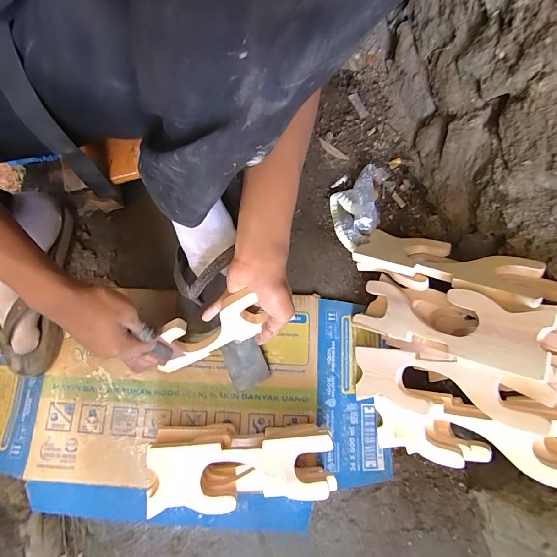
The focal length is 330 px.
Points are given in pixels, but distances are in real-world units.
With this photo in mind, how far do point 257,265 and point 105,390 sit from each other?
1.069ft

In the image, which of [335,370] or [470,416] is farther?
[335,370]

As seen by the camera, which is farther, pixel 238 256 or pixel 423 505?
pixel 423 505

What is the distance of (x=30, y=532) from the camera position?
59.9 centimetres

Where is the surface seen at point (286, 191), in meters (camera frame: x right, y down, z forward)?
(0.008, -0.091, 0.328)

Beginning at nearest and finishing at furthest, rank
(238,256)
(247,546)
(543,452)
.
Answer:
(238,256)
(543,452)
(247,546)

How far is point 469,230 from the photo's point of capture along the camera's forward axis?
1.631 feet

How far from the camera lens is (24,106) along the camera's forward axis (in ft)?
0.953

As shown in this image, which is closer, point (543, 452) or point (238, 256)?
point (238, 256)

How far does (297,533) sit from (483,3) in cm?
72.4

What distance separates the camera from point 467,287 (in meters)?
0.394

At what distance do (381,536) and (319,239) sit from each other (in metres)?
0.419

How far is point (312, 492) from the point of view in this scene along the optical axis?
421mm

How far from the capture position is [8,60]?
25.6 centimetres

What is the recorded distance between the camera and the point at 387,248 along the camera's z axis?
49.6 cm

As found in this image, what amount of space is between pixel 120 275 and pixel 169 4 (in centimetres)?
45.8

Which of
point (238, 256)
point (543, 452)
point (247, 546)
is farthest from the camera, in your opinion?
point (247, 546)

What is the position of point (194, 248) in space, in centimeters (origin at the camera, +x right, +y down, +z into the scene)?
(-12.1, -4.6, 46.2)

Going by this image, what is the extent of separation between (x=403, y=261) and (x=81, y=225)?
1.647ft

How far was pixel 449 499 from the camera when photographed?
1.602 ft

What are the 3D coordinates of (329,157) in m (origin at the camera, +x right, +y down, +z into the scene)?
(0.086, -0.207, 0.541)

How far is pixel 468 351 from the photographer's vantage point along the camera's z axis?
0.375 metres

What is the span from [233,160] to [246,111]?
0.054 m
